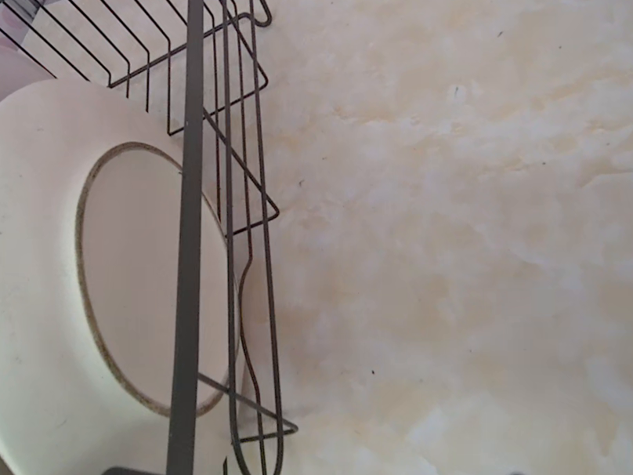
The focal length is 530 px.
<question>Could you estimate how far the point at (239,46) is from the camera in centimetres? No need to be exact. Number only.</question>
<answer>49</answer>
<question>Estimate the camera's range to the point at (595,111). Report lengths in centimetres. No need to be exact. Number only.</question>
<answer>34</answer>
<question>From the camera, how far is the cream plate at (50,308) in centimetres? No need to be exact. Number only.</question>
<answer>19</answer>
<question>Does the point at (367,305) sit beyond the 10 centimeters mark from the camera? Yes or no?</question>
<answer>Yes.</answer>
